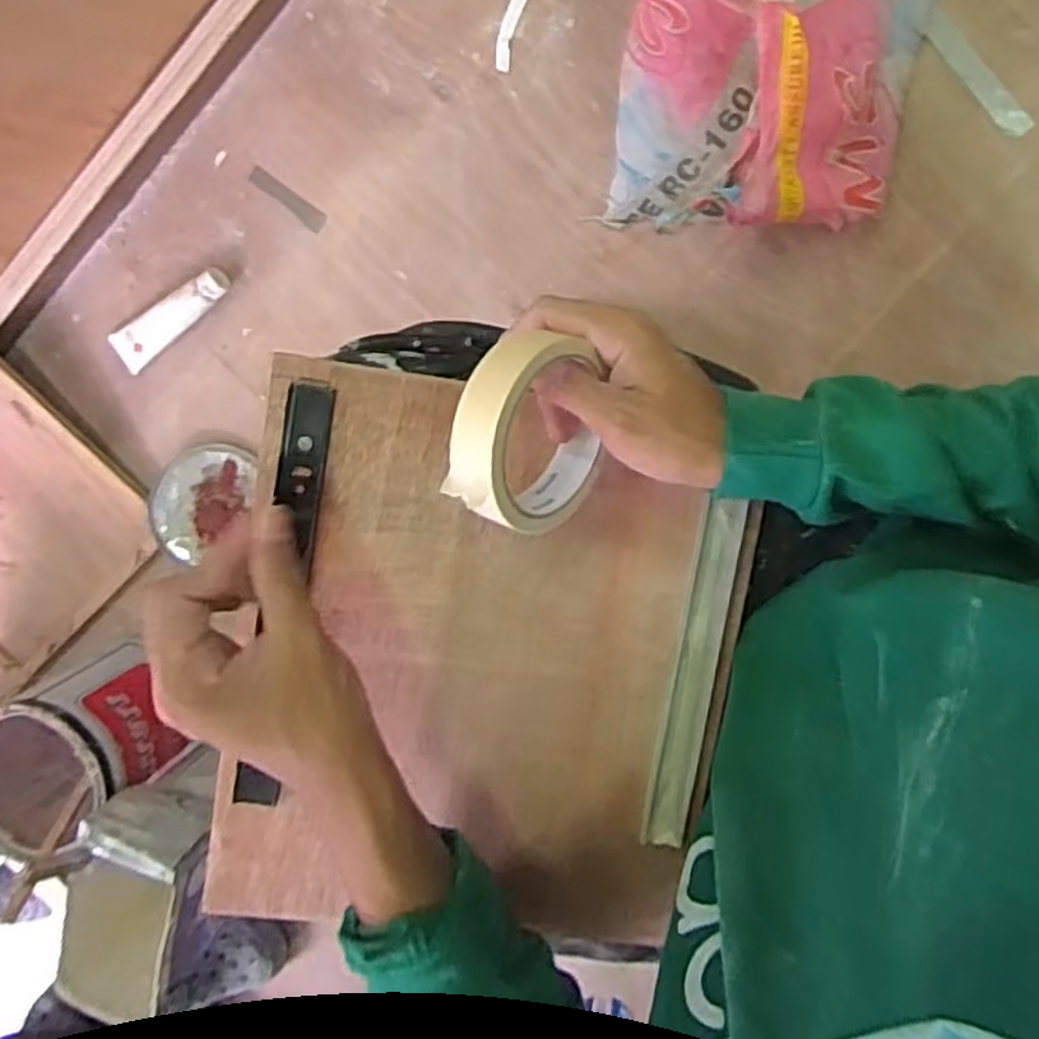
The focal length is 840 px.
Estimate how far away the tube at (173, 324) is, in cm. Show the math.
Edges: (117, 358), (227, 276)
Physical span ≈ 15.5 cm
Apparent span = √((227 − 117)² + (358 − 276)²) = 137 px
Distance from the camera = focal length × physical span / apparent span = 840 × 15.5 / 137 = 95.0 cm
